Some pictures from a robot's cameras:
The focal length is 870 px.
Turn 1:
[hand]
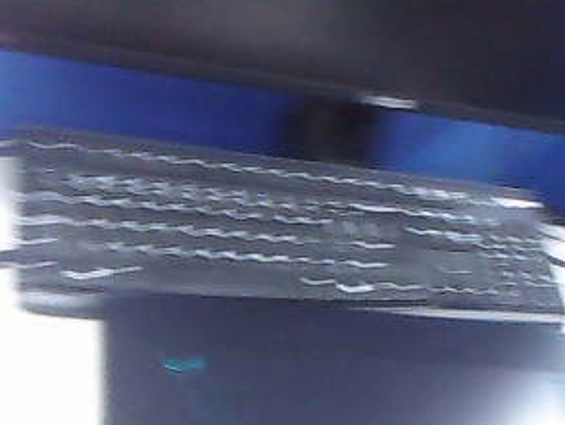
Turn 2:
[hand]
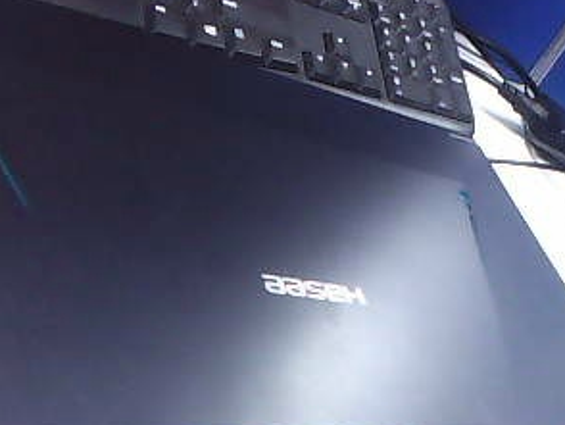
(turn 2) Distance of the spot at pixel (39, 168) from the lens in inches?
around 13.1 inches
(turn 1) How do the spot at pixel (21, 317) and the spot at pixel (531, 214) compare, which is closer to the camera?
the spot at pixel (21, 317)
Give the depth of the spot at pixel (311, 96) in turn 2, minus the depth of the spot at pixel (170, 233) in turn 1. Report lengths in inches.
-5.6 inches
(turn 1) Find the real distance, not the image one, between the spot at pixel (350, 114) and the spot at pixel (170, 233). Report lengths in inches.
around 7.6 inches
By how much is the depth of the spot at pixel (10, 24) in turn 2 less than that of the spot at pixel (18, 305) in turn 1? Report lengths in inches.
6.5 inches
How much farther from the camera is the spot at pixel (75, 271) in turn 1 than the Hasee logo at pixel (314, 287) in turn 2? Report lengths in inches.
8.9 inches
